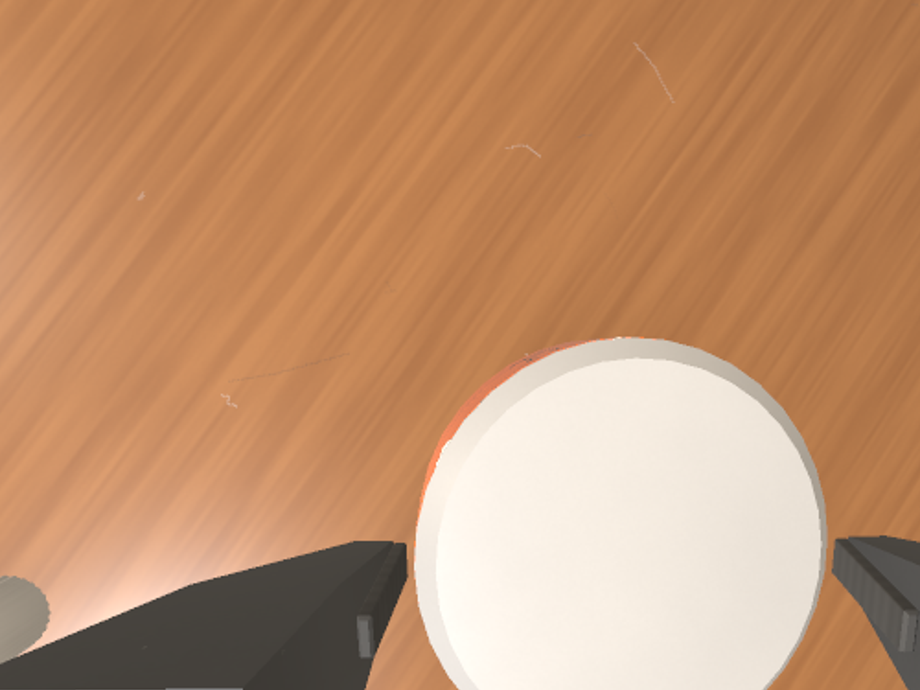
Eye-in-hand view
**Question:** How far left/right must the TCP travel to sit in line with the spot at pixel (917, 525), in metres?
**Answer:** 0.088 metres to the right

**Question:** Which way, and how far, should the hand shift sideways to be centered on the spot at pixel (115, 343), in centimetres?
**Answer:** 10.6 centimetres to the left

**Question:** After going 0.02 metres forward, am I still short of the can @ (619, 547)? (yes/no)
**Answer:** no

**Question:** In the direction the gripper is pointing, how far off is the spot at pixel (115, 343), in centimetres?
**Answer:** 3.4 centimetres

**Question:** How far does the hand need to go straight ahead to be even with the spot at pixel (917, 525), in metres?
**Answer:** 0.057 metres

